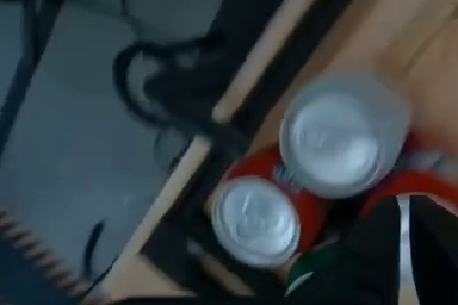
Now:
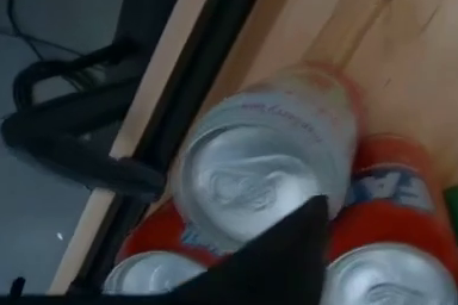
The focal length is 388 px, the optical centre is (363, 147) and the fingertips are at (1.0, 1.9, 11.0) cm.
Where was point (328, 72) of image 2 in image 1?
[394, 74]
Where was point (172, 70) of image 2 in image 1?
[269, 62]
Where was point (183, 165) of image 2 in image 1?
[284, 121]
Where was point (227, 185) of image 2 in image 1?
[312, 138]
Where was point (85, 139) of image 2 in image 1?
[193, 106]
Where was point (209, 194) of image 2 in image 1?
[299, 143]
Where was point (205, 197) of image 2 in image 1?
[297, 144]
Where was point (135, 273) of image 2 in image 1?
[233, 195]
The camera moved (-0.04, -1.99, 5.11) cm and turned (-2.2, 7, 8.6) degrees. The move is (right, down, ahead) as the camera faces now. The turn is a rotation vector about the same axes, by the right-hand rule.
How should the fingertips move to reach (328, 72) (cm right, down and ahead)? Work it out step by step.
Same point in image 1: (394, 74)
Lens distortion: small
Corrected for the turn = (394, 74) rotated by (2.2, -7, -8.6) degrees = (334, 58)
Shift in y = 58 − 72 = -14 px
Pixels from centre = 58 − 147 = -89 px
Depth = (focal length × move down − pixels from centre × move ahead) ÷ shift = (388 × (-1.99) − (-89) × 5.11) ÷ (-14) = (-772.12 − (-454.79)) ÷ (-14) = -317.33 ÷ (-14) = 22.7 cm
Right of the camera = (x − centre x) × depth ÷ focal length = (328 − 363) × 22.7 ÷ 388 = -2.0 cm
Down from the camera = (y − centre y) × depth ÷ focal length = (72 − 147) × 22.7 ÷ 388 = -4.4 cm
Offset = (right, down, depth) − fingertips = (-2.0, -4.4, 22.7) − (1.0, 1.9, 11.0) = (-3.0, -6.3, 11.7) cm
Between the fingers? no
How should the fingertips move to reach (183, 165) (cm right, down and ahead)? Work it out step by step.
Same point in image 1: (284, 121)
Lens distortion: small
Corrected for the turn = (284, 121) rotated by (2.2, -7, -8.6) degrees = (229, 121)
Shift in x = 229 − 183 = 46 px
Pixels from centre = 229 − 363 = -134 px
Depth = (focal length × move right − pixels from centre × move ahead) ÷ shift = (388 × (-0.04) − (-134) × 5.11) ÷ 46 = (-15.52 − (-684.74)) ÷ 46 = 669.22 ÷ 46 = 14.5 cm
Right of the camera = (x − centre x) × depth ÷ focal length = (183 − 363) × 14.5 ÷ 388 = -6.7 cm
Down from the camera = (y − centre y) × depth ÷ focal length = (165 − 147) × 14.5 ÷ 388 = 0.7 cm
Offset = (right, down, depth) − fingertips = (-6.7, 0.7, 14.5) − (1.0, 1.9, 11.0) = (-7.7, -1.2, 3.5) cm
Between the fingers? no
